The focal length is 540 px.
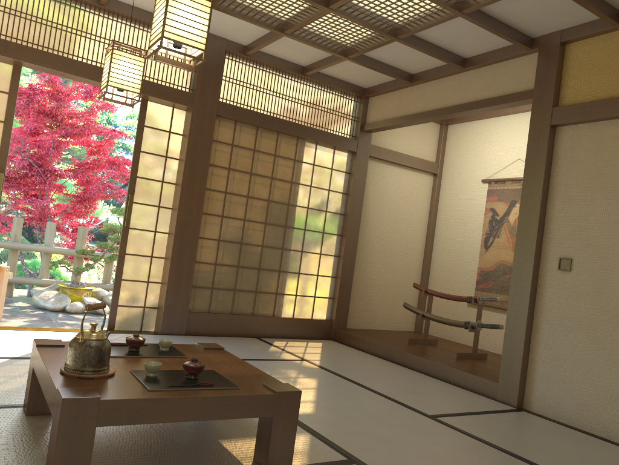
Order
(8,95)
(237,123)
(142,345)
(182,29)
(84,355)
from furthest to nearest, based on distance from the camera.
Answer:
1. (237,123)
2. (8,95)
3. (142,345)
4. (182,29)
5. (84,355)

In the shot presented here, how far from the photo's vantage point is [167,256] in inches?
208

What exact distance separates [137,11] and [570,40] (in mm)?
3746

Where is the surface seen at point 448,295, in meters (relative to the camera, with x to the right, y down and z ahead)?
(1.47, 0.67, 5.67)

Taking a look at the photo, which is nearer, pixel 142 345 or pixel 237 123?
pixel 142 345

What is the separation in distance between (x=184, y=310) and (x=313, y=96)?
2.76 m

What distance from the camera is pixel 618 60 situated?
3915 millimetres

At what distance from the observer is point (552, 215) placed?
4195 millimetres

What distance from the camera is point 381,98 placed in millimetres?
6198

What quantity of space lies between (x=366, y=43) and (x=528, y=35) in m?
1.40

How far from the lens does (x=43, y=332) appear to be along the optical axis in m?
4.55

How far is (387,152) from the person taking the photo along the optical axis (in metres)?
6.60

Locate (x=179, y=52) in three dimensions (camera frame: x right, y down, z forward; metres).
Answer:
(-0.61, -0.84, 2.50)

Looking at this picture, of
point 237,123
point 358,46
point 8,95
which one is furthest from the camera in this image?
point 237,123

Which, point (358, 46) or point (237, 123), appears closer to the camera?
point (358, 46)

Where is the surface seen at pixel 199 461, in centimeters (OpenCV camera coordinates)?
(-48, 100, 236)

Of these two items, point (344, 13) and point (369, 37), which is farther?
point (369, 37)

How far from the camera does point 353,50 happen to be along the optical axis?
5.15 meters

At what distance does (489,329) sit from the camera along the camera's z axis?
616cm

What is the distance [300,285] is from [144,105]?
2.54 metres

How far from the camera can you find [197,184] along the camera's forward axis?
530cm

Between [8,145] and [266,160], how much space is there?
2432 mm

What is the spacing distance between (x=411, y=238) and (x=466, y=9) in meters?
3.45
